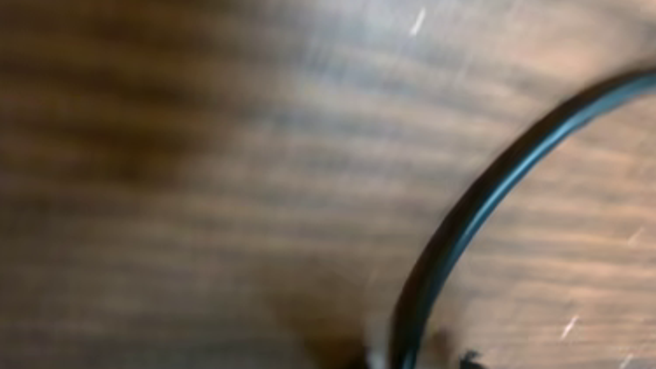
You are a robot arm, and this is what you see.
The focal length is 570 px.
Query: What distance is the spot at (432,69) from the camera at? Use metres.
Result: 0.079 meters
Query: distance from the spot at (655,168) to the spot at (466,352)? Use metres.
Result: 0.047 meters
Query: Estimate the distance between the camera and the spot at (474,147). Use metres.
Result: 0.084 meters
Query: How far is the spot at (2,217) located from the spot at (480,326)? Use metres.
Result: 0.073 meters
Query: How much further away from here is the spot at (583,336) than the spot at (2,217)? Use metres.
Result: 0.029 meters
Query: From the spot at (474,147), how far is the spot at (583,336)? Use metres.
Result: 0.049 meters
Query: Is the spot at (466,352) in excess of 0.07 meters from the lens? True or false?
Result: true
